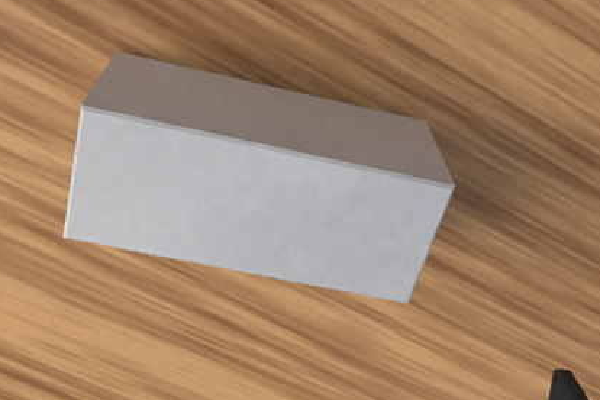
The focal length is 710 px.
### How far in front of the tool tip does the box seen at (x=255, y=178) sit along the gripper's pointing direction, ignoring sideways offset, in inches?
Roughly 2.0 in.

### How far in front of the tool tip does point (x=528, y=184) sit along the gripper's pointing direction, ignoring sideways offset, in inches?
Roughly 3.5 in.

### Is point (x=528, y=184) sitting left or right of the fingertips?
Right, that's it.

